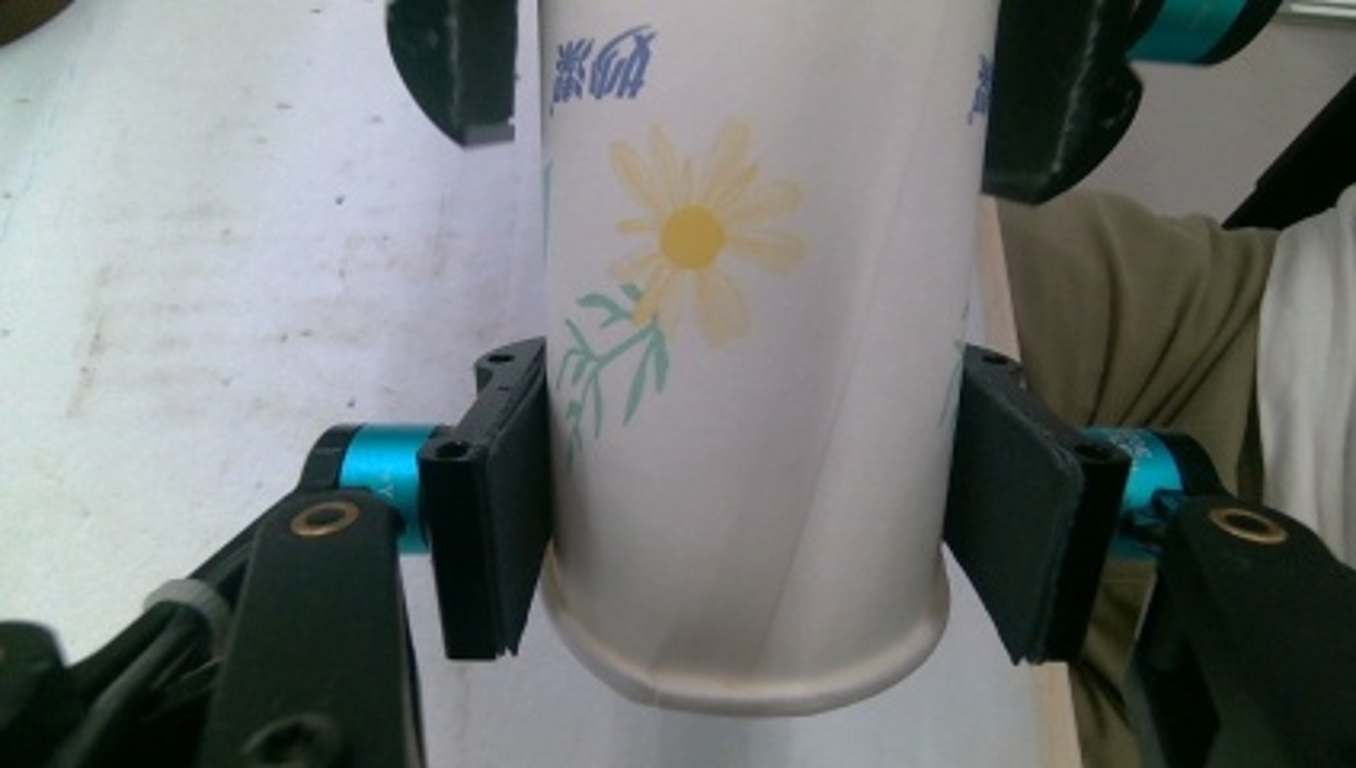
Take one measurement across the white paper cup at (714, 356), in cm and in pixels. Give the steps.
Physical span ≈ 4.8 cm
Edge pixels: (551, 356), (957, 356)
Span in the image = 957 - 551 = 406 px
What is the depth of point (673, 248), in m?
0.072
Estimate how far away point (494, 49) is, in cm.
9.9
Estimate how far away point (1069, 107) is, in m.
0.083
